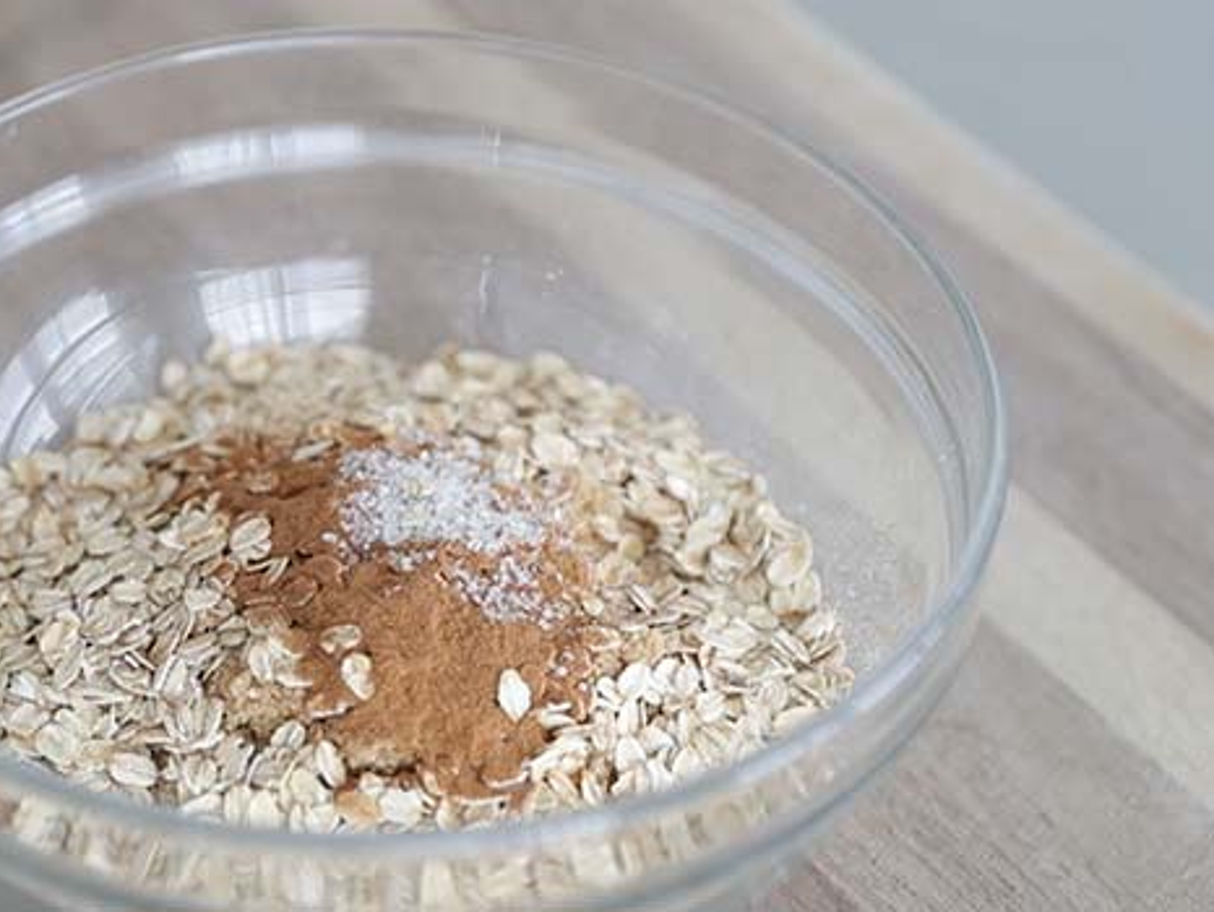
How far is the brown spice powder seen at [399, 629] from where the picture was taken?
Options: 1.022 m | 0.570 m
0.570 m
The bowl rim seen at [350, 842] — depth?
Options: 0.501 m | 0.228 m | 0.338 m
0.501 m
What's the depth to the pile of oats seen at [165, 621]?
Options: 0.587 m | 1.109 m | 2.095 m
0.587 m
